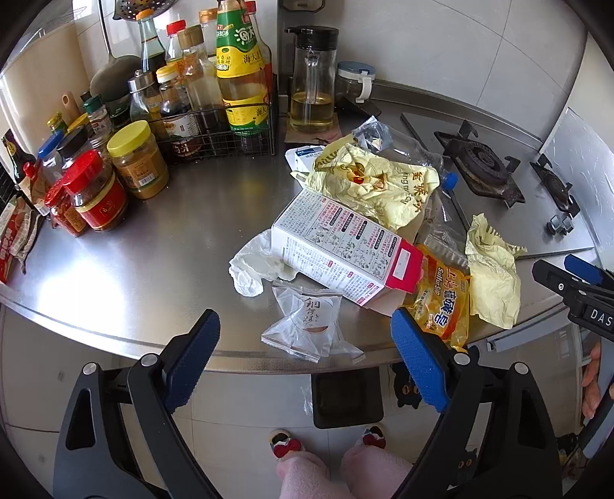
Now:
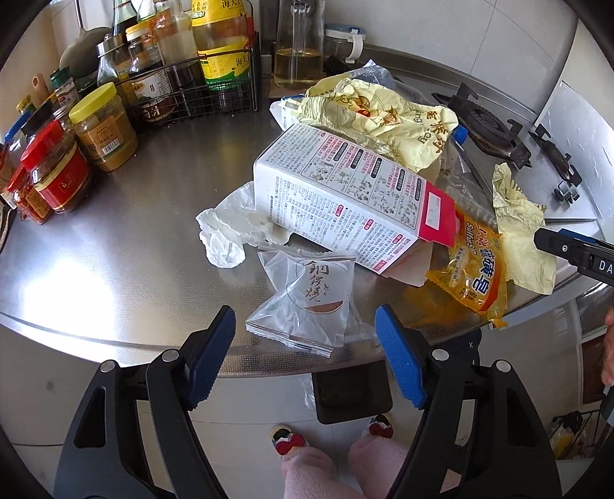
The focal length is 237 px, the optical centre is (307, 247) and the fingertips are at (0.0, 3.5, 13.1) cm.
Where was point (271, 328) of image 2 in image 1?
[279, 340]
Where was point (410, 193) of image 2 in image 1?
[384, 250]
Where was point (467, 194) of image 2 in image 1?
[446, 240]
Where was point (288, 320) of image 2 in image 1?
[290, 336]
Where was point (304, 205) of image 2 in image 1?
[306, 257]
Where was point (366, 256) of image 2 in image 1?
[351, 293]
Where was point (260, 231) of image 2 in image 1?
[275, 272]
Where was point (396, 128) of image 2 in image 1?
[382, 194]
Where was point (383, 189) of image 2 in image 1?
[363, 249]
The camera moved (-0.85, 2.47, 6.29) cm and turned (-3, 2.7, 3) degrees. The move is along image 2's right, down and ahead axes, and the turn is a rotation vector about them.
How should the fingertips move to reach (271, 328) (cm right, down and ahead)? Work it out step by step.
Match in image 1: (279, 340)
Lens distortion: small
Corrected for the turn = (279, 340) rotated by (3, -2.7, -3) degrees = (273, 328)
Shift in x = 273 − 271 = 2 px, too small to triangulate
Estimated depth ≈ 13.6 cm
Right of the camera ≈ -2.2 cm
Down from the camera ≈ 4.9 cm
Offset = (right, down, depth) − fingertips = (-2.2, 4.9, 13.6) − (0.0, 3.5, 13.1) = (-2.2, 1.4, 0.5) cm
Is that point where the fingertips would close? maybe
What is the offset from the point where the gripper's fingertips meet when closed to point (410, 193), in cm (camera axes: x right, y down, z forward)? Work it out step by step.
Match in image 1: (384, 250)
Lens distortion: too large to triangulate
Estimated depth ≈ 14.1 cm
Right of the camera ≈ 6.7 cm
Down from the camera ≈ -3.5 cm
Offset = (right, down, depth) − fingertips = (6.7, -3.5, 14.1) − (0.0, 3.5, 13.1) = (6.7, -7.0, 1.0) cm
Is that point where the fingertips would close? no
